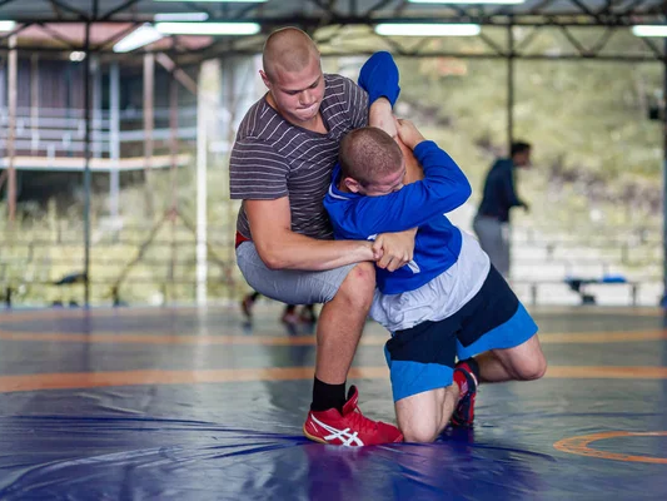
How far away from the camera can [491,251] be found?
300 inches

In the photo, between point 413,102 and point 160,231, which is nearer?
point 160,231

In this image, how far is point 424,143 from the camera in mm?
2989

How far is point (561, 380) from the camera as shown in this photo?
164 inches

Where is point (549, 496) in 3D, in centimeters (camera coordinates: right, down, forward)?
(43, 49, 212)

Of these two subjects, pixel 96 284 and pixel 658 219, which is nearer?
pixel 96 284

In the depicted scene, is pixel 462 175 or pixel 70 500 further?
pixel 462 175

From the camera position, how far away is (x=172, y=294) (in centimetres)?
1387

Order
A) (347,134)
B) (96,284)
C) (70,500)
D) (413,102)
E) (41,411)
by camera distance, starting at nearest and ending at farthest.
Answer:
(70,500), (347,134), (41,411), (96,284), (413,102)

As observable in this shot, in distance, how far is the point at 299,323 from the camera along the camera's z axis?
737cm

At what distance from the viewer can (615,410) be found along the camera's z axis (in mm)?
3356

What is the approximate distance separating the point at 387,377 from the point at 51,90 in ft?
30.9

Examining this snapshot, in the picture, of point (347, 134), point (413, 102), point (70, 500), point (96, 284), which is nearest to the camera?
point (70, 500)

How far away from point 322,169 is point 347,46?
11.0m

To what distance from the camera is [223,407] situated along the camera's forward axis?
11.1 feet

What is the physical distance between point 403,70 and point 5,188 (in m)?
6.97

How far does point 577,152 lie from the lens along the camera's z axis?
1641 centimetres

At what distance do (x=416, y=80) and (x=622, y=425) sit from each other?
1385 centimetres

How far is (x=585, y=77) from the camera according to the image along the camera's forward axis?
654 inches

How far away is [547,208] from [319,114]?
13.7m

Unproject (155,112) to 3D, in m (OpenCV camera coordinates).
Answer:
(-2.40, -1.87, 14.44)

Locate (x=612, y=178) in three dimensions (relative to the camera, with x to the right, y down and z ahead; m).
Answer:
(4.30, -1.11, 16.44)

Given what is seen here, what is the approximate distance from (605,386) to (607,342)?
206 cm
